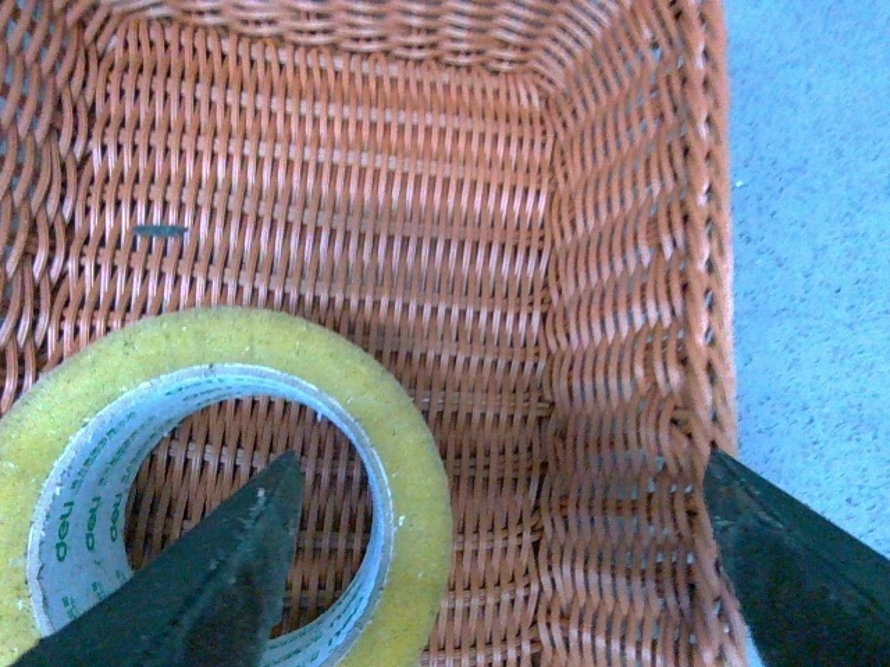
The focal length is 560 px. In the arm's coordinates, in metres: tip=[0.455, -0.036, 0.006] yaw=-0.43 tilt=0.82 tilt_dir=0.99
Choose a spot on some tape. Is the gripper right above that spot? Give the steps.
Tape: pixel (403, 459)
Going straight down, the gripper lands at: (451, 474)
Error right in the image ≈ -0.012 m
Error up in the image ≈ 0.004 m
Image right, in the arm's axes = (cos(yaw), sin(yaw)) = (cos(-0.43), sin(-0.43)) = (0.909, -0.417)
Image up, in the arm's axes = (-sin(yaw), cos(yaw)) = (0.417, 0.909)
Move = error right × image right + error up × image up = -0.012 × (0.909, -0.417) + 0.004 × (0.417, 0.909) = (-0.009, 0.009) m
Target = tip + move = (0.455, -0.036) + (-0.009, 0.009) = (0.446, -0.027) m
Length of the move = √((-0.009)² + 0.009²) = 0.013 m
Lined up (within 0.02 m)? 0.013 < 0.02, so yes
